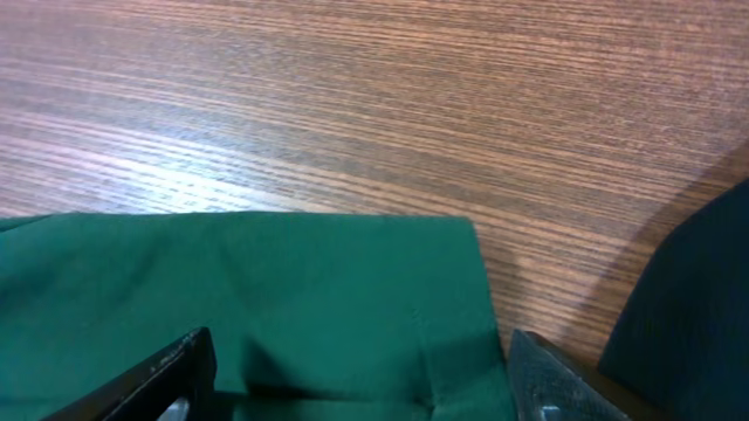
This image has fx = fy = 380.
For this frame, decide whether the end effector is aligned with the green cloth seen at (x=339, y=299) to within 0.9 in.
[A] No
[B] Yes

[B] Yes

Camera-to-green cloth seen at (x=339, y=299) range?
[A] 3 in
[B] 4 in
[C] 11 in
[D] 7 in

[B] 4 in

